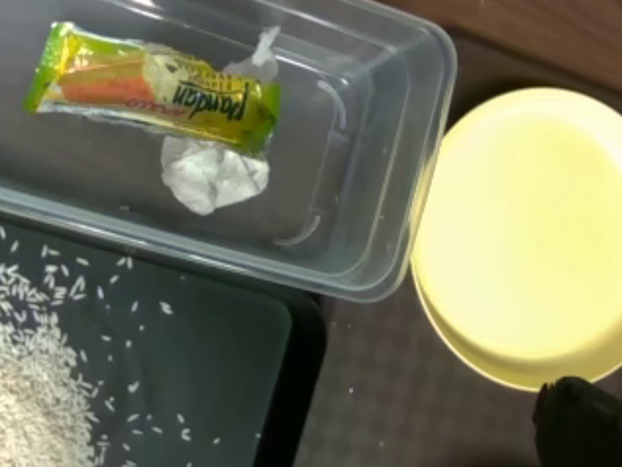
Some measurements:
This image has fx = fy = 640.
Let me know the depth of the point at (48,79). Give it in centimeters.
33.0
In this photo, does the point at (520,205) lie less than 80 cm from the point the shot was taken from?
Yes.
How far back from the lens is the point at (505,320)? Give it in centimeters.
42.2
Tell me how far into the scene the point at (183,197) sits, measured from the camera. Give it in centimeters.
34.2
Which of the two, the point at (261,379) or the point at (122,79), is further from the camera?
point at (261,379)
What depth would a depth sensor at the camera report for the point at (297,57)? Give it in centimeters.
37.7
